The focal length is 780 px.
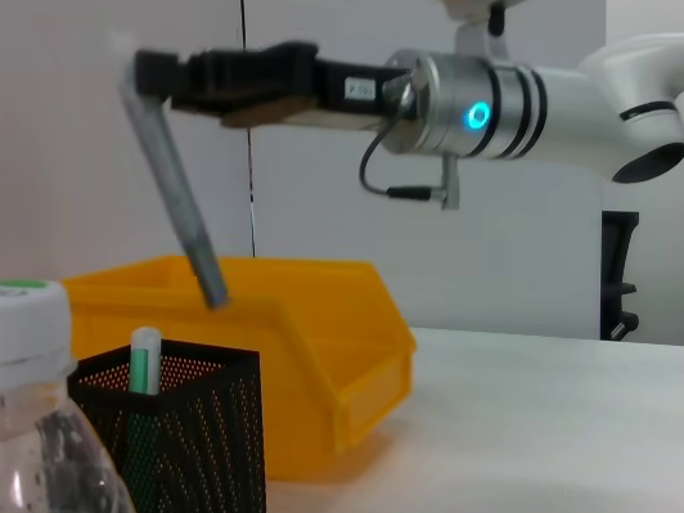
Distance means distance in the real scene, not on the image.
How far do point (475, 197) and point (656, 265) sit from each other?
1.865m

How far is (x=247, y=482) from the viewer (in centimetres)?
37.1

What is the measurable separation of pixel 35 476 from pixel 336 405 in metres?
0.298

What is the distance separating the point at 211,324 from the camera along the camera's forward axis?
0.481 meters

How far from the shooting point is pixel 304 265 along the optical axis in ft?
1.937

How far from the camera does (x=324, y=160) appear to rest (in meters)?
0.899

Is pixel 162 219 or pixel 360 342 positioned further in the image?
pixel 162 219

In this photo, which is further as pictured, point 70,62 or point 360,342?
point 70,62

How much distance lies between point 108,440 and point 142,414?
0.026m

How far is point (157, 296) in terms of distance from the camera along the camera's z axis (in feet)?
1.619

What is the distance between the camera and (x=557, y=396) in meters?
0.625

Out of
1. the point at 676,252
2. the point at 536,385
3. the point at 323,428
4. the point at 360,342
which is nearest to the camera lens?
the point at 323,428

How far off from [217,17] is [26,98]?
0.294 meters

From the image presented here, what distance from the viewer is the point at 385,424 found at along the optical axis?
0.577m

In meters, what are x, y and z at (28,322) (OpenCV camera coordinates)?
(-0.062, 0.013, 0.158)

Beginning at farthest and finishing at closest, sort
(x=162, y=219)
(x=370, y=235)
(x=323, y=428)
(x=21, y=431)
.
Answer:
(x=370, y=235) > (x=162, y=219) > (x=323, y=428) > (x=21, y=431)

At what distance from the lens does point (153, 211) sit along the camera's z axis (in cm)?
76.6

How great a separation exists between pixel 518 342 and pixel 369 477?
0.341 meters

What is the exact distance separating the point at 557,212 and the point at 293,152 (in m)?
0.305

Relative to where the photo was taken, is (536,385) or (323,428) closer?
(323,428)

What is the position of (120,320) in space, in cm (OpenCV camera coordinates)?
(-14.3, 4.2, 51.1)

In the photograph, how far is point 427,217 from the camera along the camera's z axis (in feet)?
2.856

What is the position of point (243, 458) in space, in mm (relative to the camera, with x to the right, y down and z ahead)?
(-46, 94, 367)
